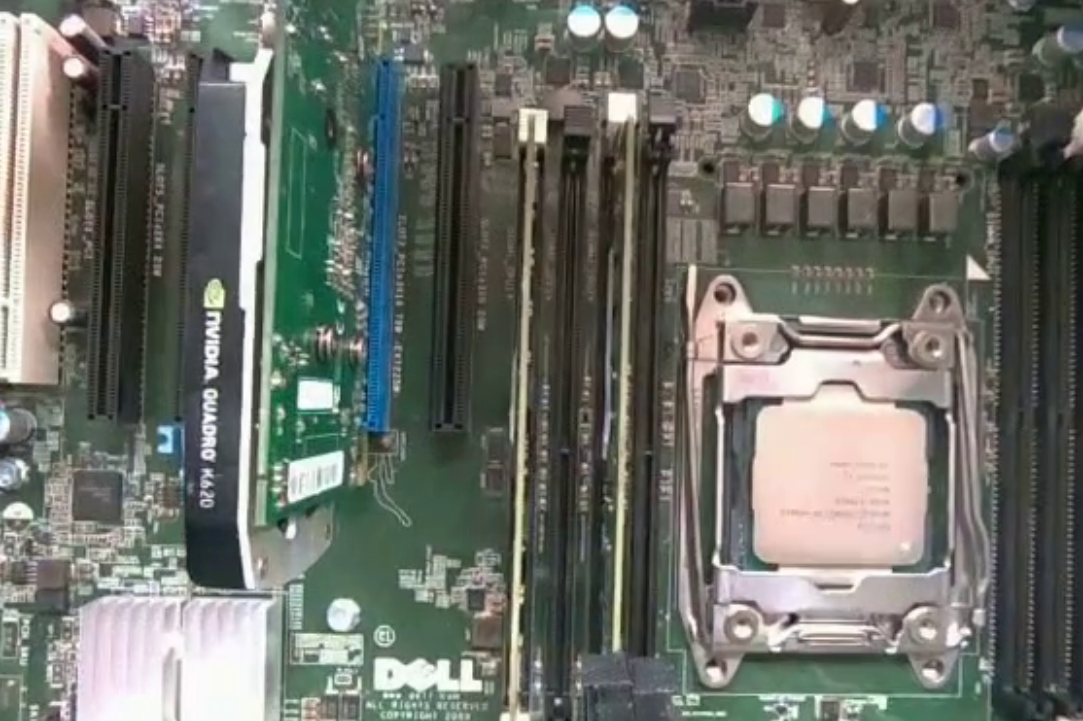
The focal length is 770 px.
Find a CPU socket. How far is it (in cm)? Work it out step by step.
Position in the image: (838, 482)
Edges: (831, 653), (837, 317)
Span in the image = √((837 − 831)² + (653 − 317)²) = 336 px
Real span ≈ 8.4 cm
Distance from the camera = focal length × real span / span in the image = 770 × 8.4 / 336 = 19.2 cm
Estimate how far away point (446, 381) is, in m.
0.187
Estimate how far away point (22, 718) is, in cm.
18.7
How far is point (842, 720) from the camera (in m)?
0.195
